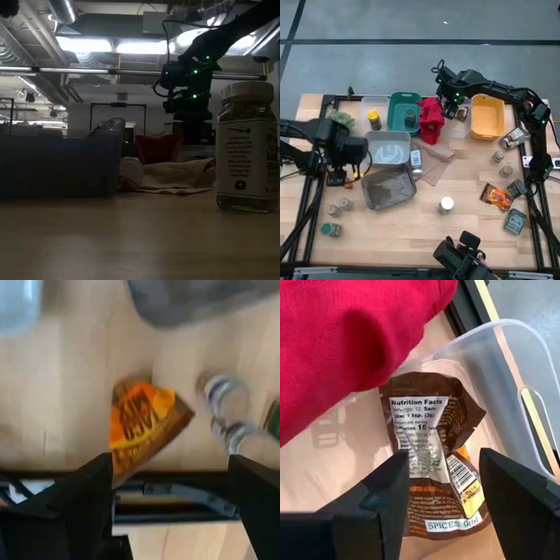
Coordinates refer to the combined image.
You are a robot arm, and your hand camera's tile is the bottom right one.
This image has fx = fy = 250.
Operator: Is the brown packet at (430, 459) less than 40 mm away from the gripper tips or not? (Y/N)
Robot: N.
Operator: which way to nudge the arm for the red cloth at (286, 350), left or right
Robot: Left.
